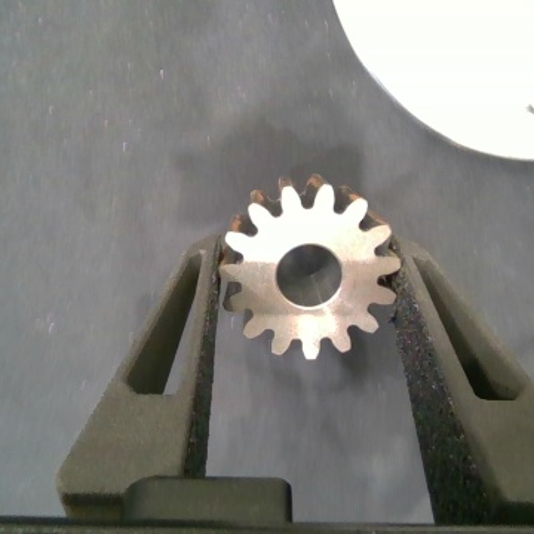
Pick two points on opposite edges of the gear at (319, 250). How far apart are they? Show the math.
Physical size ≈ 3.8 cm
Opposite edges: (272, 329), (353, 194)
Apparent size = √((353 − 272)² + (329 − 194)²) = 157 px
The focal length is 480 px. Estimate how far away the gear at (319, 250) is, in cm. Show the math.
Depth = focal length × physical size ÷ apparent size = 480 × 3.8 ÷ 157 = 11.6 cm
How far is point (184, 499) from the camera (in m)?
0.060
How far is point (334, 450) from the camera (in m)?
0.177
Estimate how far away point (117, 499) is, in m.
0.063
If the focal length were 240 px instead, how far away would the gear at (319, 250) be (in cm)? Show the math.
Depth = focal length × physical size ÷ apparent size = 240 × 3.8 ÷ 157 = 5.8 cm
